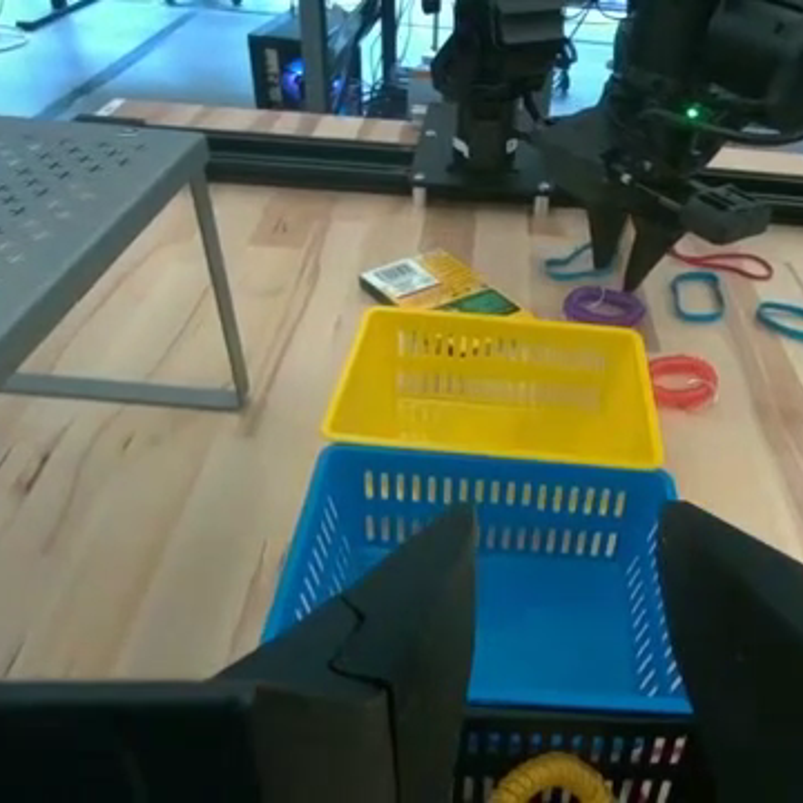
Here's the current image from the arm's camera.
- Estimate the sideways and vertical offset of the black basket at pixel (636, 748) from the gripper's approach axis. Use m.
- Aligning the claw with the black basket at pixel (636, 748) in the gripper frame takes 0.031 m right and 0.133 m down.
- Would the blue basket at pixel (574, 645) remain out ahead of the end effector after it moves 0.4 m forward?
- no
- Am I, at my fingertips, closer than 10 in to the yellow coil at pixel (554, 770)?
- yes
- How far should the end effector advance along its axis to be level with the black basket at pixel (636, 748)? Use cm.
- I'd say 9.0 cm.
